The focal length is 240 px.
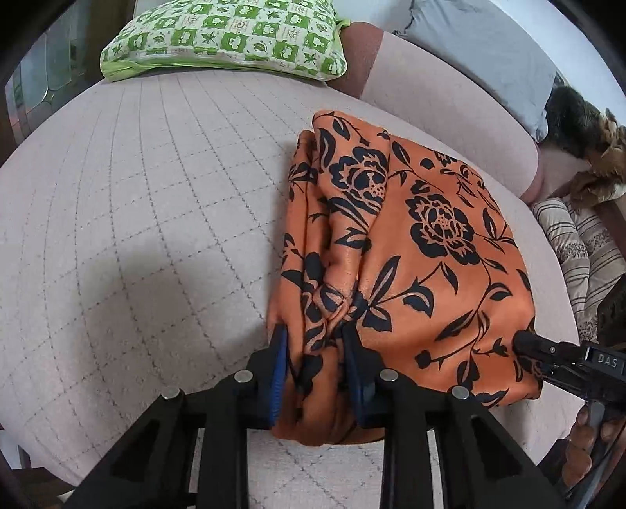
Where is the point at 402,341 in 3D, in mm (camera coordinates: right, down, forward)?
(50, 40, 120)

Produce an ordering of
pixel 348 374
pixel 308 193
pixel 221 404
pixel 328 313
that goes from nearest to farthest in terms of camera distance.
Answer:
1. pixel 221 404
2. pixel 348 374
3. pixel 328 313
4. pixel 308 193

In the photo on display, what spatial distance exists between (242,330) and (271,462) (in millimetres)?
79

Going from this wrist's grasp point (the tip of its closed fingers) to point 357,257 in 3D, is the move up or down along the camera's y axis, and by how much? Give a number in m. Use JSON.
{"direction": "up", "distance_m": 0.040}

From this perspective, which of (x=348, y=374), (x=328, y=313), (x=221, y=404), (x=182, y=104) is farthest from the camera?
(x=182, y=104)

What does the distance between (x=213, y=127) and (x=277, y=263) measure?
187 millimetres

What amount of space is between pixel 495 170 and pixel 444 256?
0.558m

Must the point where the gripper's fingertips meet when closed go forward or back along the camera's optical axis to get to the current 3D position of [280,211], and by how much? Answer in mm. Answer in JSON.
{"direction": "forward", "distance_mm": 52}

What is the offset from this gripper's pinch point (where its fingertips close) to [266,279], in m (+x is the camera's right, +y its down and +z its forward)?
(-0.027, -0.027, 0.018)

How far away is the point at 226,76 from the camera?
1.036 feet

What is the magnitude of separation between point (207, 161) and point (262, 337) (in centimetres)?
16.3

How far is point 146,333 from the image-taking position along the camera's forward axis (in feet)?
0.349

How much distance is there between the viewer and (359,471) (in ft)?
0.351

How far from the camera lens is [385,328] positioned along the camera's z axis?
0.401 feet

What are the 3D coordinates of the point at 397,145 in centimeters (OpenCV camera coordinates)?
(8.7, -12.2, 20.7)

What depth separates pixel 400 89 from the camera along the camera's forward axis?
0.392 metres

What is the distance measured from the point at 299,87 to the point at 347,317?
0.443 m

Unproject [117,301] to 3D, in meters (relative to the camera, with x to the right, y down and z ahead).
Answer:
(-0.115, 0.020, 0.108)

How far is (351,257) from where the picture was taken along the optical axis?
13.2cm

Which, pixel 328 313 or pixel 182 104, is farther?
pixel 182 104

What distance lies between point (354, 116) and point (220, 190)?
0.314 meters

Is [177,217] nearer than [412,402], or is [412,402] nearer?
[412,402]

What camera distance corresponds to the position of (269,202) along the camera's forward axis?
185mm

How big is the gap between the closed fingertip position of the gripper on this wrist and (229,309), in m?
0.047

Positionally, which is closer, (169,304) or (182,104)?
(169,304)

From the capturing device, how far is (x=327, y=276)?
12.7 cm

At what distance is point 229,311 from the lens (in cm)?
13.0
